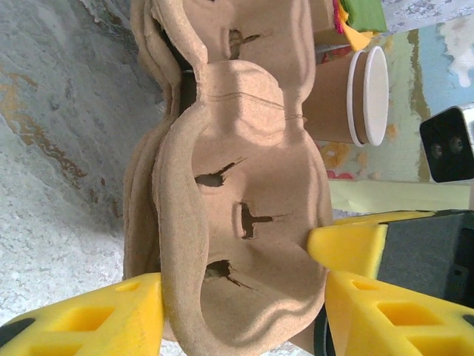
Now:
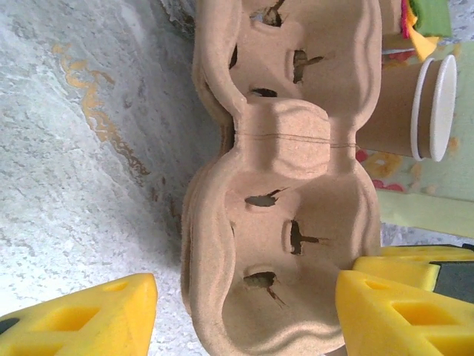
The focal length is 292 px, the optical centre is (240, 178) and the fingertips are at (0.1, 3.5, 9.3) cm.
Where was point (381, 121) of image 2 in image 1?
[322, 111]
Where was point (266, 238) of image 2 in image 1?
[217, 223]
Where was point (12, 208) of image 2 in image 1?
out of view
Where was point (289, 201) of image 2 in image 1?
[236, 181]
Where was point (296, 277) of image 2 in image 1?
[249, 264]
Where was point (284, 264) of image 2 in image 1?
[237, 250]
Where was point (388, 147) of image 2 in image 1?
[332, 135]
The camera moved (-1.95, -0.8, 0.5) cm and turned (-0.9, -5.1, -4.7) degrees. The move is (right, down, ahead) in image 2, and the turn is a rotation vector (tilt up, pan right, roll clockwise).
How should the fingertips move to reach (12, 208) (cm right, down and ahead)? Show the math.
Same point in image 1: out of view, so can't triangulate
Depth ≈ 11.6 cm
Right of the camera = (x - centre x) · depth / focal length = (12 - 240) · 11.6 / 292 = -9.1 cm
Down from the camera = (y - centre y) · depth / focal length = (208 - 178) · 11.6 / 292 = 1.2 cm
From the fingertips = (right, down, depth) - fingertips = (-9.1, 1.2, 11.6) - (0.1, 3.5, 9.3) = (-9.2, -2.3, 2.3) cm
Would closing now pinch that exact spot? no
